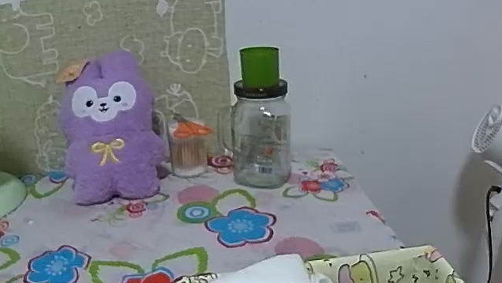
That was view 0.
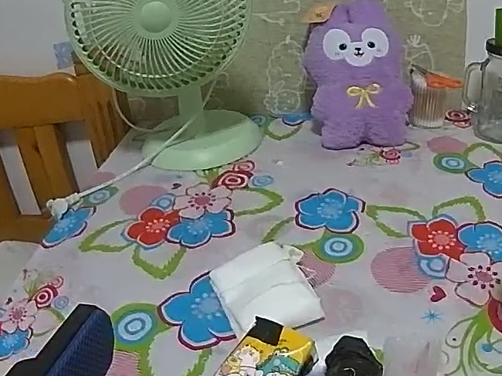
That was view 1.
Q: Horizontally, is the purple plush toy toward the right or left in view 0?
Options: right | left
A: left
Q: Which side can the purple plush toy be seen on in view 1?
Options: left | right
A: right
